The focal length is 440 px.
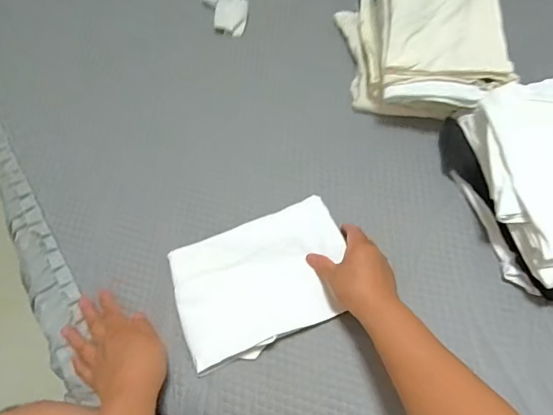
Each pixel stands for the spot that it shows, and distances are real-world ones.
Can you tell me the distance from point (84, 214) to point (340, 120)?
39.4 cm

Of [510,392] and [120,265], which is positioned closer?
[510,392]

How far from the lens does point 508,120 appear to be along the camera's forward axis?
20.57 inches

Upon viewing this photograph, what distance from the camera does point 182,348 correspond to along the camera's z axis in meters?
0.532

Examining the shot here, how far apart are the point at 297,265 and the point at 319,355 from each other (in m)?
0.109

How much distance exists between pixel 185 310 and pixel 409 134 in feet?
1.328

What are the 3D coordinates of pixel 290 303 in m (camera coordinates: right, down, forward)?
(0.017, 0.115, 0.537)

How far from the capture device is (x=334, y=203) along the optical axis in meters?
0.620

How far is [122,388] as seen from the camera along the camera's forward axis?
0.439 metres

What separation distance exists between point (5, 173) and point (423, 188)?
59.9 cm

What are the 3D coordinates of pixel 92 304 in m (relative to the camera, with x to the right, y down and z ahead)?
(-0.225, 0.119, 0.550)

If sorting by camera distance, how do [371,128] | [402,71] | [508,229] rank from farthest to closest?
[371,128] → [402,71] → [508,229]

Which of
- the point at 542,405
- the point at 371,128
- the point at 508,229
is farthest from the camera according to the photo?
the point at 371,128

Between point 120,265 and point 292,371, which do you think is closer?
point 292,371

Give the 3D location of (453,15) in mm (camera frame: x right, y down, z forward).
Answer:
(246, -267, 609)

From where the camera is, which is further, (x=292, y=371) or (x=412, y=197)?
(x=412, y=197)

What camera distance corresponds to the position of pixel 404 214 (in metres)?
0.606

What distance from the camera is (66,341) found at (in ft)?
1.783

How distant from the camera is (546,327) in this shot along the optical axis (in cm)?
52.6

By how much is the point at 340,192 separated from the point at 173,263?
0.809 feet

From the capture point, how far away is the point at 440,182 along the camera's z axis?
2.022 feet

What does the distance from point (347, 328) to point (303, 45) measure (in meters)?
0.480

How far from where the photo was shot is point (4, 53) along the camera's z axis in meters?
0.798
